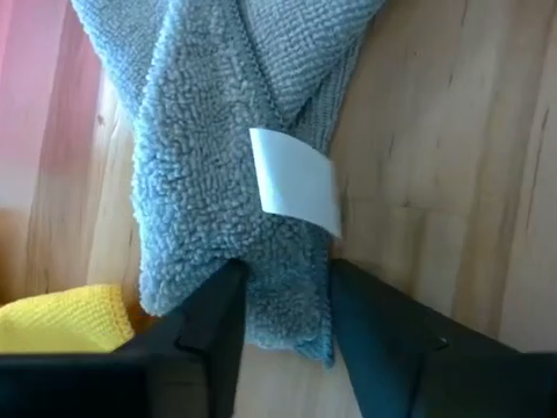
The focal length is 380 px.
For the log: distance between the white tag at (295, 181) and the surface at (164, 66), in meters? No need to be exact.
0.05 meters
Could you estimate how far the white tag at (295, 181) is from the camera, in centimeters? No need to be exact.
10 centimeters
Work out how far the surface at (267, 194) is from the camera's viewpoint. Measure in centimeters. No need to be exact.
9 centimeters
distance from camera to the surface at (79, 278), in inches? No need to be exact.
6 inches
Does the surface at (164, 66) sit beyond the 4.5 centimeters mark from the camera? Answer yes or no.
yes
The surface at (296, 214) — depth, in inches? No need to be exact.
4 inches
